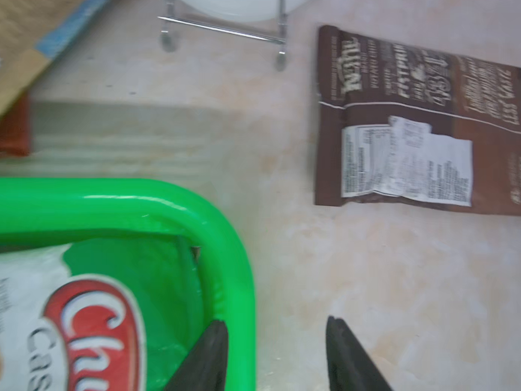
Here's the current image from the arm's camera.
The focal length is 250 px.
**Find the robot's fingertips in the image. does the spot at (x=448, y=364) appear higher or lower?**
lower

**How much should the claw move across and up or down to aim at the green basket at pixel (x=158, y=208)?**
6.9 centimeters to the left, then 1.0 centimeters up

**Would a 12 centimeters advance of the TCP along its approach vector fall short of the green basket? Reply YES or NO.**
NO

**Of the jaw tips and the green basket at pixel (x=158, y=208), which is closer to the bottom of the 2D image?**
the jaw tips

